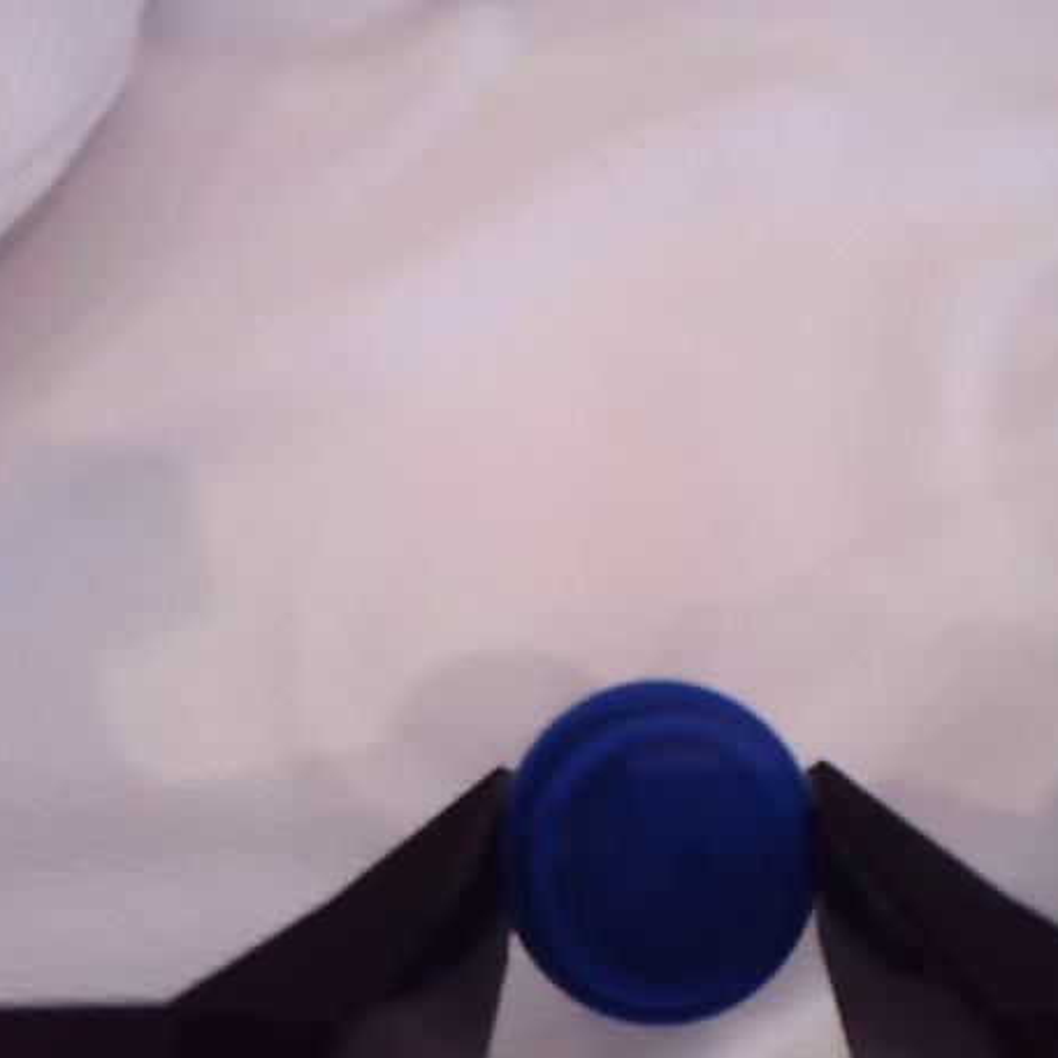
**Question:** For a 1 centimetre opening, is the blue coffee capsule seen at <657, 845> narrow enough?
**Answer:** no

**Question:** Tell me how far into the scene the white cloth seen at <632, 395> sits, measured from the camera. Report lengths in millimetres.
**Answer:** 189 millimetres

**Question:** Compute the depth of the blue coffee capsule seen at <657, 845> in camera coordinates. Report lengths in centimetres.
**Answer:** 10.9 centimetres

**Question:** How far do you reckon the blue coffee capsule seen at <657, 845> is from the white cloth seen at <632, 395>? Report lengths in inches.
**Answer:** 3.9 inches

